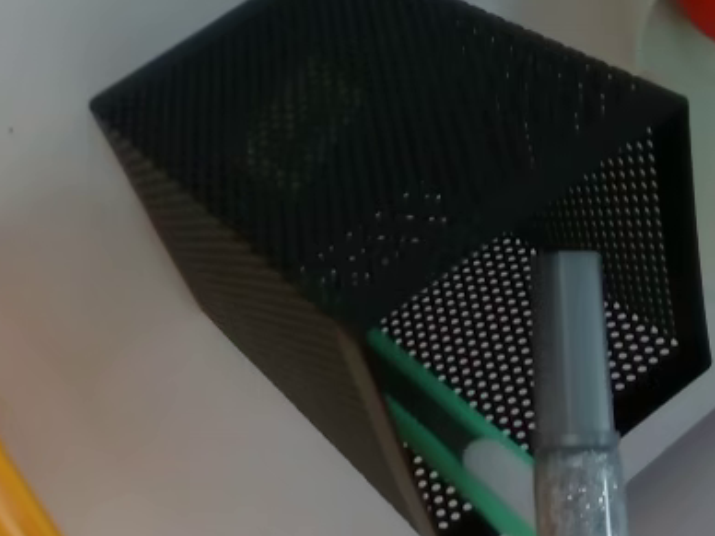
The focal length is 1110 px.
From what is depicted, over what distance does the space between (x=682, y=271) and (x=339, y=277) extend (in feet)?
0.248

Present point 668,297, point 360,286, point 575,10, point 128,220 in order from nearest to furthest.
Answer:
point 360,286, point 668,297, point 128,220, point 575,10

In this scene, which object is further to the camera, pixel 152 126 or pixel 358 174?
pixel 152 126

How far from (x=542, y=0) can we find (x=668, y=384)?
0.126 m

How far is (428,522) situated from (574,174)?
0.229ft

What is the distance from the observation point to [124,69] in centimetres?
25.1

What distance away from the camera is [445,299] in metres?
0.268

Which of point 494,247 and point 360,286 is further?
point 494,247

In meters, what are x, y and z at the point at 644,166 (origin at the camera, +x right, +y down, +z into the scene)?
(0.053, -0.019, 0.209)

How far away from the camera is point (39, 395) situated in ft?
0.906

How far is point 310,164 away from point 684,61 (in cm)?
18.8

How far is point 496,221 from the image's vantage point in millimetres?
180

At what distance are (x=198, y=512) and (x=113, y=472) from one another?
0.036 metres

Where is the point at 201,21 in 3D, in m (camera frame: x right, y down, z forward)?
(-0.036, -0.056, 0.256)

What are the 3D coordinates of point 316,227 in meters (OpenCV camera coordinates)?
(-0.007, -0.007, 0.193)

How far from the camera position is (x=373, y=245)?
18.5 centimetres

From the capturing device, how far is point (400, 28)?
231mm

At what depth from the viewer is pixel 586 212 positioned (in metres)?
0.237

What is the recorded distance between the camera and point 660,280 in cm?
22.8

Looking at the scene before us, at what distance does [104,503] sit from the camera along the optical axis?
304 millimetres

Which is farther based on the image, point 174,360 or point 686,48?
point 686,48

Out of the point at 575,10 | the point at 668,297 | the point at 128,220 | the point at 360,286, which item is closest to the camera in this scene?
the point at 360,286

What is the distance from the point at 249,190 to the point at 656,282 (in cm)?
8.6
